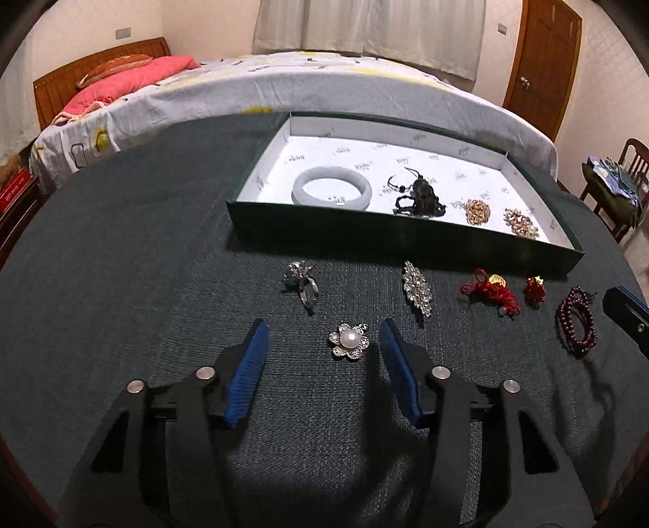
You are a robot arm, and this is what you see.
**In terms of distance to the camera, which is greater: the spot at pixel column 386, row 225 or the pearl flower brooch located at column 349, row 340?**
The spot at pixel column 386, row 225 is the more distant one.

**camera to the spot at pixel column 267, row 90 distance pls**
Depth: 45.1 cm.

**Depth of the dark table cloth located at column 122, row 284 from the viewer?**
Approximately 14.3 cm.

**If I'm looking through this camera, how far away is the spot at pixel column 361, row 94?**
The depth is 44.7 cm.

